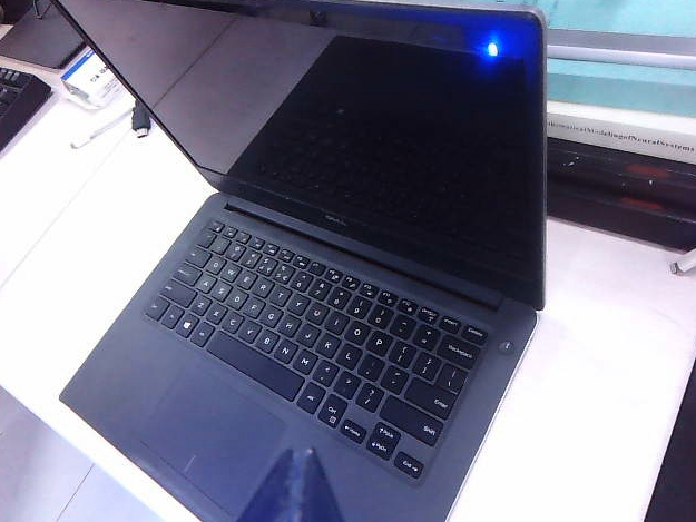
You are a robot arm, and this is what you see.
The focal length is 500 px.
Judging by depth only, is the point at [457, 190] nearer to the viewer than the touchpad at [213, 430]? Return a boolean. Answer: true
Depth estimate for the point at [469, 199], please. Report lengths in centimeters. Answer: 26
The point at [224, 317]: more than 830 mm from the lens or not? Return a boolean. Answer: false
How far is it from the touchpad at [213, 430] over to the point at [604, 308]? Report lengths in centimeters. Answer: 29
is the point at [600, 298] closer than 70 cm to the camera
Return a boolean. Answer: true
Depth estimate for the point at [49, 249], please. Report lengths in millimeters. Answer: 553
